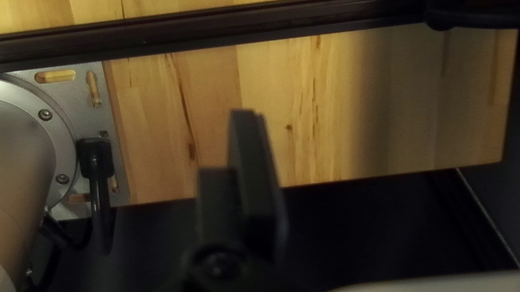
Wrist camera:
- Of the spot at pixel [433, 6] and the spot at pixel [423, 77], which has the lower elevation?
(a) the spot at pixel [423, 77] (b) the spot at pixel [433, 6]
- a
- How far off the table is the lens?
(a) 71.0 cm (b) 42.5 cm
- b
